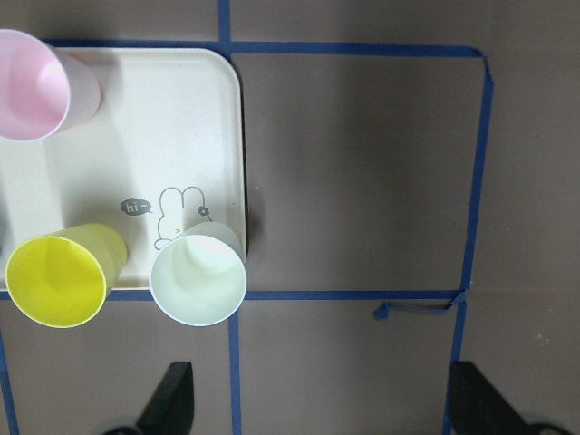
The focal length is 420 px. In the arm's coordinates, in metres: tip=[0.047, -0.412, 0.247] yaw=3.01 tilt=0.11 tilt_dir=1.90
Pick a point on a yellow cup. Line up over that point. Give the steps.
Yellow cup: at (56, 287)
Going straight down, the gripper lands at: (293, 223)
Offset right in the image ≈ -0.209 m
Offset up in the image ≈ -0.040 m
Image right, in the arm's axes = (cos(yaw), sin(yaw)) = (cos(3.01), sin(3.01)) = (-0.991, 0.131)
Image up, in the arm's axes = (-sin(yaw), cos(yaw)) = (-0.131, -0.991)
Move = offset right * image right + offset up * image up = -0.209 * (-0.991, 0.131) + (-0.040) * (-0.131, -0.991) = (0.212, 0.012) m
New position = tip + move = (0.047, -0.412) + (0.212, 0.012) = (0.259, -0.400) m
Distance to move = sqrt(0.212^2 + 0.012^2) = 0.212 m
Lined up already (within 0.02 m)? 0.212 >= 0.02, so no
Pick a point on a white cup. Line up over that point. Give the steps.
White cup: at (197, 280)
Going straight down, the gripper lands at: (293, 223)
Offset right in the image ≈ -0.094 m
Offset up in the image ≈ -0.047 m
Image right, in the arm's axes = (cos(yaw), sin(yaw)) = (cos(3.01), sin(3.01)) = (-0.991, 0.131)
Image up, in the arm's axes = (-sin(yaw), cos(yaw)) = (-0.131, -0.991)
Move = offset right * image right + offset up * image up = -0.094 * (-0.991, 0.131) + (-0.047) * (-0.131, -0.991) = (0.099, 0.034) m
New position = tip + move = (0.047, -0.412) + (0.099, 0.034) = (0.146, -0.378) m
Distance to move = sqrt(0.099^2 + 0.034^2) = 0.105 m
Lined up already (within 0.02 m)? 0.105 >= 0.02, so no
